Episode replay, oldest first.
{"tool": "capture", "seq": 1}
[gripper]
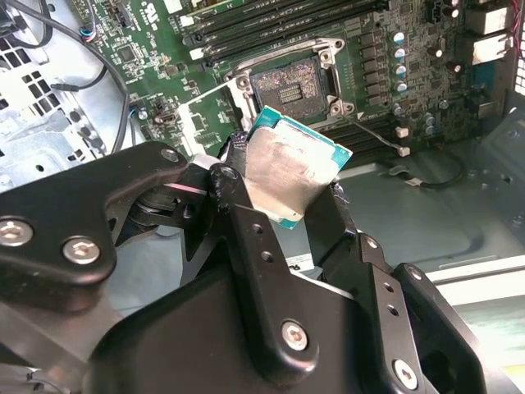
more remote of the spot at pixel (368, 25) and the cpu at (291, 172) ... the spot at pixel (368, 25)
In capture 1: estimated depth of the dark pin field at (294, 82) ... 27.7 centimetres
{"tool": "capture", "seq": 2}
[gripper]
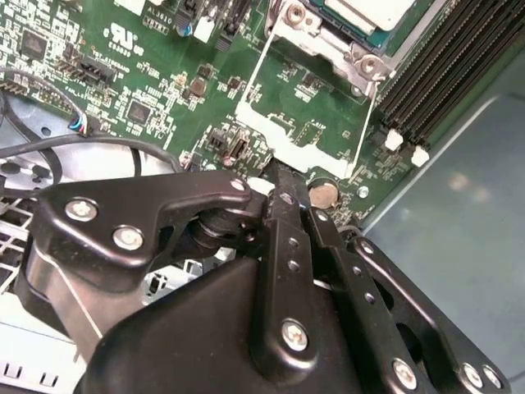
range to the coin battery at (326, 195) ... 21.1 centimetres
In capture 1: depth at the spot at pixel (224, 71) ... 27.5 centimetres
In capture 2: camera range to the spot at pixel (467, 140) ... 18.1 centimetres
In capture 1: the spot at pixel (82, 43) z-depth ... 25.6 centimetres
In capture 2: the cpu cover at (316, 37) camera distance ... 15.8 centimetres
